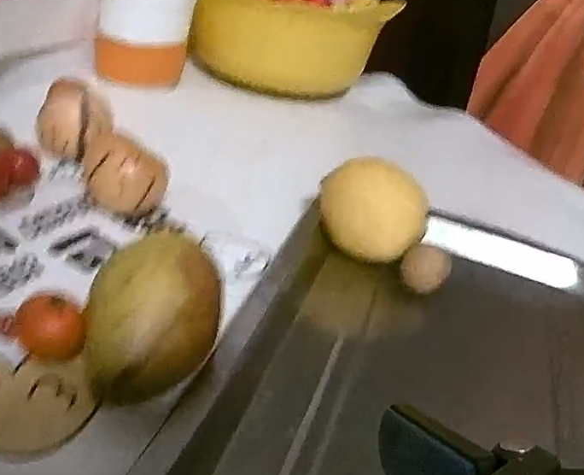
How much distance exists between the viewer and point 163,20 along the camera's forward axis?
0.489 metres

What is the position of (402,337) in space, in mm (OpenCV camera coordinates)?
(54, 48, 305)

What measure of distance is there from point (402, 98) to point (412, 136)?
110mm

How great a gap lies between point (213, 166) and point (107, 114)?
8.0 cm

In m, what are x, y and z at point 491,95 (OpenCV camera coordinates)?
(0.291, -0.201, 0.872)

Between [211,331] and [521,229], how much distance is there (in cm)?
31.2

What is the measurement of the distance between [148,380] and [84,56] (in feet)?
1.323

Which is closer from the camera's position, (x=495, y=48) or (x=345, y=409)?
(x=345, y=409)

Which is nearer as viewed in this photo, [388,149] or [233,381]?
[233,381]

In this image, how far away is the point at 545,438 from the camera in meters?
0.259

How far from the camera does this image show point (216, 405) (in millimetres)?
226

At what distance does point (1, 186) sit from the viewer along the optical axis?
12.59 inches

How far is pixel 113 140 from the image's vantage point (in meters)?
0.323

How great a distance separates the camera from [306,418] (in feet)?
0.799

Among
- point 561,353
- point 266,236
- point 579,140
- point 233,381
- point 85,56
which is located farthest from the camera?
point 579,140

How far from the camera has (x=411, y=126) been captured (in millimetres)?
603

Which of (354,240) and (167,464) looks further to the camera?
(354,240)

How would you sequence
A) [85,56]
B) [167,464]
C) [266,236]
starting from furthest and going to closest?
[85,56], [266,236], [167,464]

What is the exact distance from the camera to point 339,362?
0.912ft

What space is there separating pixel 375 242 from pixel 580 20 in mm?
632

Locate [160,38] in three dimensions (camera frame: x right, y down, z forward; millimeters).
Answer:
(-103, -163, 498)

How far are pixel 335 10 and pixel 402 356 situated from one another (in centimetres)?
32.6

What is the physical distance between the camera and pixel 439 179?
503 millimetres
